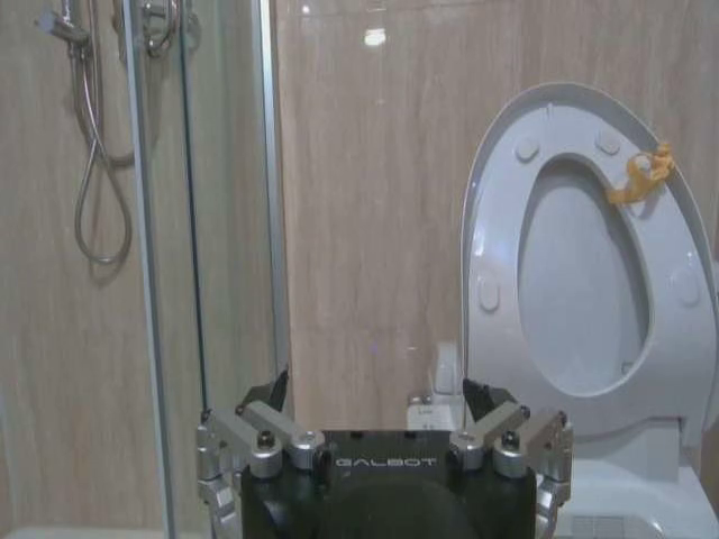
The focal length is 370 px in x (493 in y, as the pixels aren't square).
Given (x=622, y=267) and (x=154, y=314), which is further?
(x=622, y=267)

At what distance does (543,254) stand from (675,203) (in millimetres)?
209

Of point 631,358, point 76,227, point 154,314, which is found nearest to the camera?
point 154,314

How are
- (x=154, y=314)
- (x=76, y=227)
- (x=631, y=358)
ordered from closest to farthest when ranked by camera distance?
(x=154, y=314) → (x=631, y=358) → (x=76, y=227)

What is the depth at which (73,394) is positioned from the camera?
39.35 inches

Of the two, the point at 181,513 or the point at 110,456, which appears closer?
the point at 181,513

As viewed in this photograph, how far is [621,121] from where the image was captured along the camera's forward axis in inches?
24.50

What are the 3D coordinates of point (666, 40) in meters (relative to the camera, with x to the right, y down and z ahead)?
(0.697, -0.419, 0.830)

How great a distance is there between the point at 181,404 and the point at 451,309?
0.617 m

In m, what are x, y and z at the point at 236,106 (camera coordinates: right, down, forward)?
(-0.265, -0.270, 0.739)

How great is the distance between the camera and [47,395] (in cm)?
99.7

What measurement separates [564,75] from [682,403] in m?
0.596

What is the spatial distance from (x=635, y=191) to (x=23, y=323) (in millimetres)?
1468

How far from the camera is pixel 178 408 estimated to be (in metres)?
0.522

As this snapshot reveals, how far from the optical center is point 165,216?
502 mm

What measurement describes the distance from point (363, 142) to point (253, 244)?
32.7cm

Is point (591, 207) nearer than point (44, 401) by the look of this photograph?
Yes

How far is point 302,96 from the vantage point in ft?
2.950

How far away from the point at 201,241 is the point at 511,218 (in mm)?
507

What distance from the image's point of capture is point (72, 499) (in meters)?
0.989

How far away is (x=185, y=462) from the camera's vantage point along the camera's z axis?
54.6 cm

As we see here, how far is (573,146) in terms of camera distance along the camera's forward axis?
2.044ft

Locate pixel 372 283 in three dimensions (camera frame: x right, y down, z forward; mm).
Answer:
(17, 6, 912)
